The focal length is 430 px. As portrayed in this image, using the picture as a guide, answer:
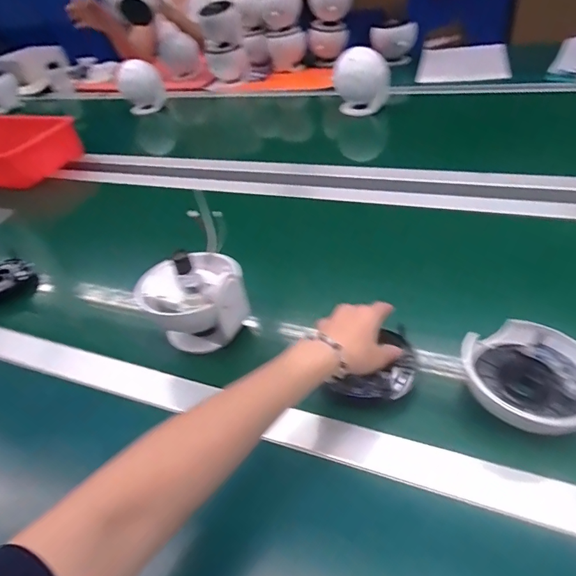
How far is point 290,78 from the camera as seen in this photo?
4.426ft

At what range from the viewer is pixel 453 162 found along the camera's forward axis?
107.3 cm

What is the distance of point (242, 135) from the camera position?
1490mm

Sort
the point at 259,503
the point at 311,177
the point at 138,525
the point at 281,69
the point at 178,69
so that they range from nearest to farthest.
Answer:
the point at 138,525, the point at 259,503, the point at 311,177, the point at 281,69, the point at 178,69

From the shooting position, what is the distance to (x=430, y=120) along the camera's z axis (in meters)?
1.029

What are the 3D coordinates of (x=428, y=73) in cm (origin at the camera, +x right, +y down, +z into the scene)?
(35.5, -54.3, 109.9)

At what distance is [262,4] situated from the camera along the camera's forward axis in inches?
48.59

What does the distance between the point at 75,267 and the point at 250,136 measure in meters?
0.719

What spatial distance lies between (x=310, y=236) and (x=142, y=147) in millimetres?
724

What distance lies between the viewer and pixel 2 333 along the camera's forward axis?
0.607m

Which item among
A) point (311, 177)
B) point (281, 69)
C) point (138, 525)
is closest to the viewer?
point (138, 525)

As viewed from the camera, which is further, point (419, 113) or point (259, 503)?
point (419, 113)

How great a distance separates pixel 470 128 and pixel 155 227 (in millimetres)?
901

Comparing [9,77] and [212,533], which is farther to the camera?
[9,77]

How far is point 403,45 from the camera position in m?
1.186

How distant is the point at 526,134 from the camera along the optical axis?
101.7 centimetres

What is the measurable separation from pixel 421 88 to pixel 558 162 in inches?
14.59

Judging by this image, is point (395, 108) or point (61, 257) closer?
point (395, 108)

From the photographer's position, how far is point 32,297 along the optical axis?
2.159 ft

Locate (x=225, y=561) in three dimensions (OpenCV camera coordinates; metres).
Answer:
(-0.053, 0.234, 0.370)

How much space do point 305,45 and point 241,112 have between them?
11.12 inches

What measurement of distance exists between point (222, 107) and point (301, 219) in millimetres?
668

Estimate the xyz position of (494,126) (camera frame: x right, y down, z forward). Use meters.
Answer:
(0.486, -0.380, 1.021)
